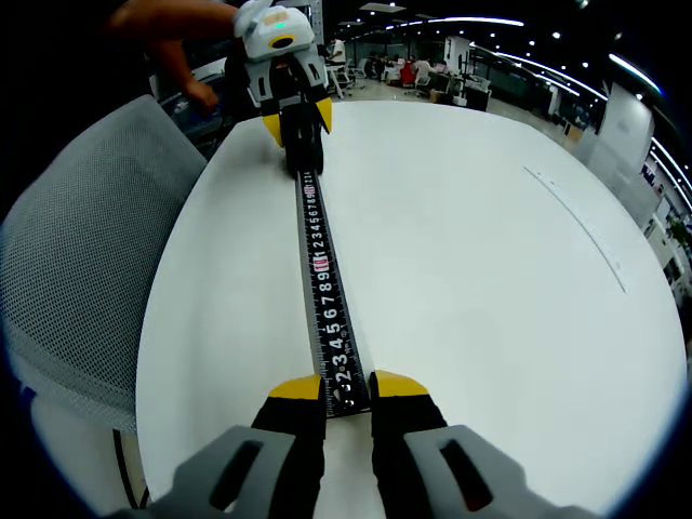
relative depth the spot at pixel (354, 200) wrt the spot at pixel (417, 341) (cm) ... 9.0
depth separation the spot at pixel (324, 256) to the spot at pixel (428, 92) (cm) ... 326.8
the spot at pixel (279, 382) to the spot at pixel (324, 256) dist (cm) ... 9.4
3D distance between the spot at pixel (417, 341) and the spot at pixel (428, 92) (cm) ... 513.6
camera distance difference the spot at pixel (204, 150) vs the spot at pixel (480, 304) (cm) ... 98.2
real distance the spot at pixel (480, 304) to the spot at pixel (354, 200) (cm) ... 15.5
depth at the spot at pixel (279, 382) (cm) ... 12.3
